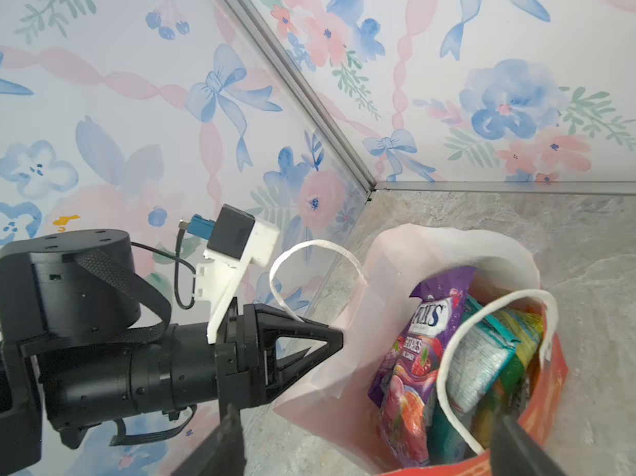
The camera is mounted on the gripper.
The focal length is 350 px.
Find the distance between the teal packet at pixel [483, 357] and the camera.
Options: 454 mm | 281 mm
281 mm
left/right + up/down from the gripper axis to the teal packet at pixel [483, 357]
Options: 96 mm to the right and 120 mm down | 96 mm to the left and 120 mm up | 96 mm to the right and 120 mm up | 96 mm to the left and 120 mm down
96 mm to the right and 120 mm down
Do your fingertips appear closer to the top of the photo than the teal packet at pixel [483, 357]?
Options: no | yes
no
